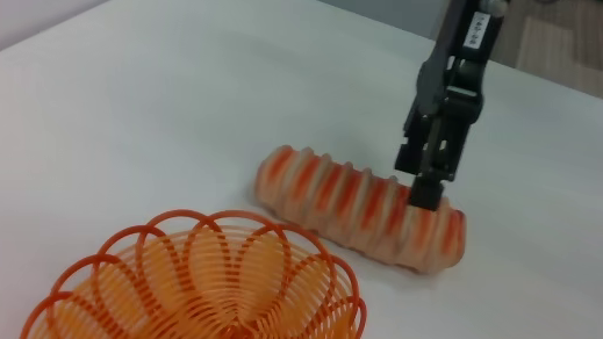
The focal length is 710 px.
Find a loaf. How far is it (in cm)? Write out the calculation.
Location: (361, 207)
Endpoints: (256, 173), (464, 248)
Span in the image = √((464 - 256)² + (248 - 173)²) = 221 px
Actual span ≈ 14.0 cm
Depth = focal length × actual span / span in the image = 710 × 14.0 / 221 = 45.0 cm
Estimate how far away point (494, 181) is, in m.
0.57
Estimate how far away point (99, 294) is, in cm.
33.3
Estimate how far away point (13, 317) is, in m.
0.35
